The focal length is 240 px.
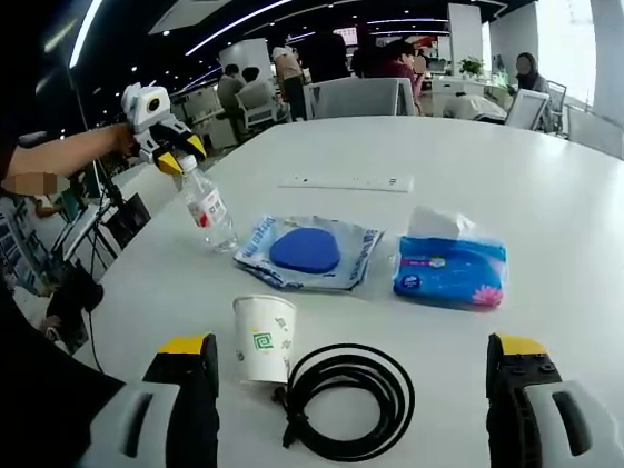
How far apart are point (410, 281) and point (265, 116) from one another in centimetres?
316.5

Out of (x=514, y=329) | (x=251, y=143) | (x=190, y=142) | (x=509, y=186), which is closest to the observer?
(x=514, y=329)

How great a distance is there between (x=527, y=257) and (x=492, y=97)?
10.802ft

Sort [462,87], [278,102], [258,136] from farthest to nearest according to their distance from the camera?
[278,102] → [462,87] → [258,136]

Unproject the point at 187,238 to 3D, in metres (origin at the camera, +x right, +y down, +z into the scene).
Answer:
(-0.292, 0.010, 0.494)

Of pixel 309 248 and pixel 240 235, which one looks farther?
pixel 240 235

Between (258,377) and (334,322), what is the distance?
0.114m

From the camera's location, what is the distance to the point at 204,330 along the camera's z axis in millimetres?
294

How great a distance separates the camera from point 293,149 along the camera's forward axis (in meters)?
0.763

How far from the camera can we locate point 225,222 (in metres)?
0.384

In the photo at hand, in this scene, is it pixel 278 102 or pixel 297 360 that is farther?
pixel 278 102

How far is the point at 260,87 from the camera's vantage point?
2621mm

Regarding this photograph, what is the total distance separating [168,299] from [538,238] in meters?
0.648

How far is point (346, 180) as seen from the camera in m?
0.508

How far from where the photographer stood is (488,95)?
2.046 meters

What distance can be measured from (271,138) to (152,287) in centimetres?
77.9

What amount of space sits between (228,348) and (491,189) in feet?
1.762

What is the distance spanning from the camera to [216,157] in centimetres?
364.0

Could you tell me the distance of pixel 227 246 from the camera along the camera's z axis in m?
0.405

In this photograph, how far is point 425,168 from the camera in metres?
0.480

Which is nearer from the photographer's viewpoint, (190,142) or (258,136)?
(190,142)

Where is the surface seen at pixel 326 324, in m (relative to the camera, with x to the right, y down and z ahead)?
(0.015, 0.106, 0.264)

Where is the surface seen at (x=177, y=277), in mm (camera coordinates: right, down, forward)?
(-265, 82, 400)
